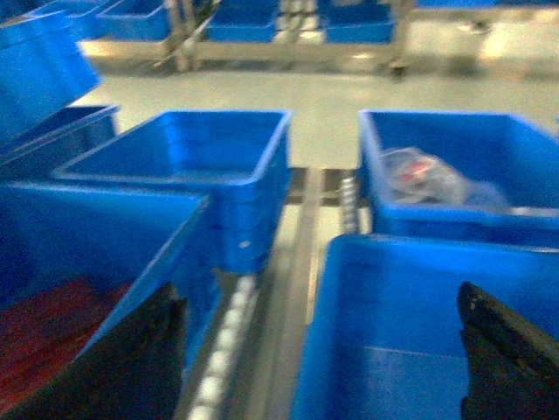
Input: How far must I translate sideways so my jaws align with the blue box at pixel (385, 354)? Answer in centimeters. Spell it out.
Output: eleven centimetres right
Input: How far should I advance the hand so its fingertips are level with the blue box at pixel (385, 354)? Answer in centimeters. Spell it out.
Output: twenty centimetres
